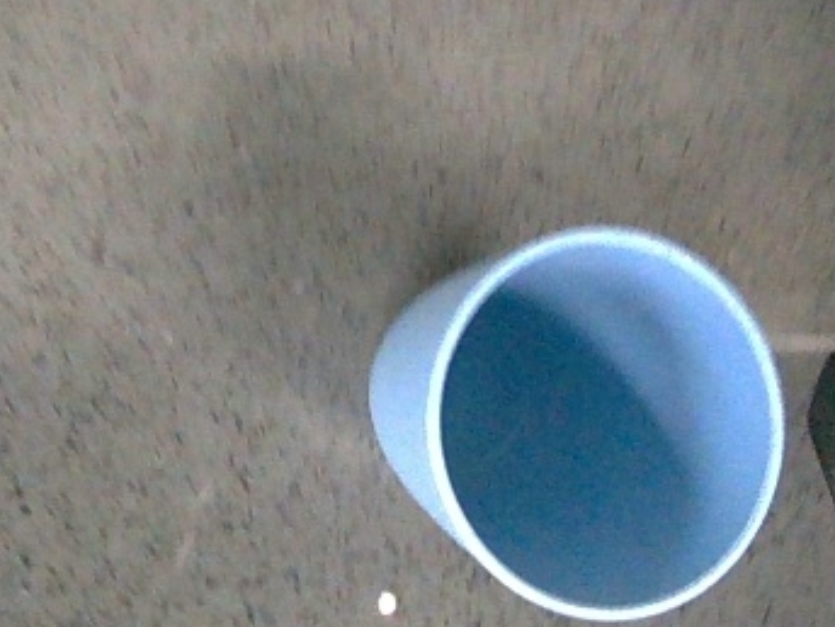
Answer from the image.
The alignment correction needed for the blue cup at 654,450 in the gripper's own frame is 0.071 m to the right and 0.089 m down.
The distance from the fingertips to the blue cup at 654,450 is 0.139 m.
